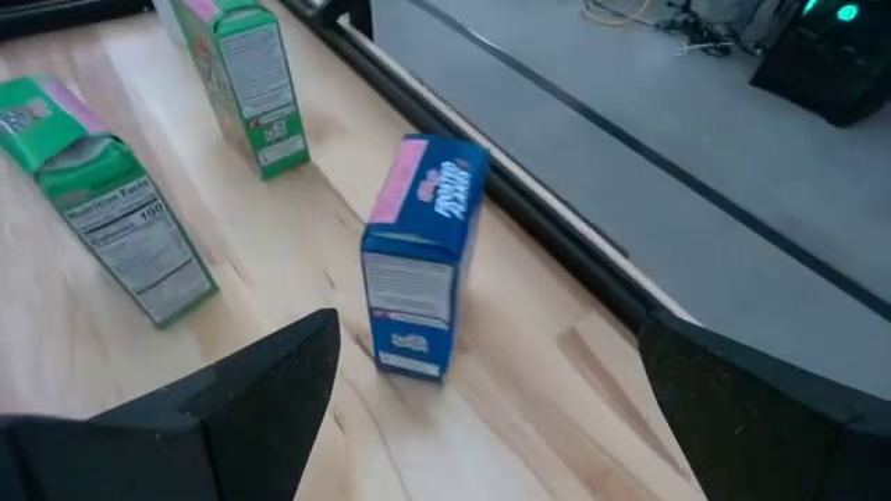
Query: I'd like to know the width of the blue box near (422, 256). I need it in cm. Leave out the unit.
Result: 4.3
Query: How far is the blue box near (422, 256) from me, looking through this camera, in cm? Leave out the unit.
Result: 17.7
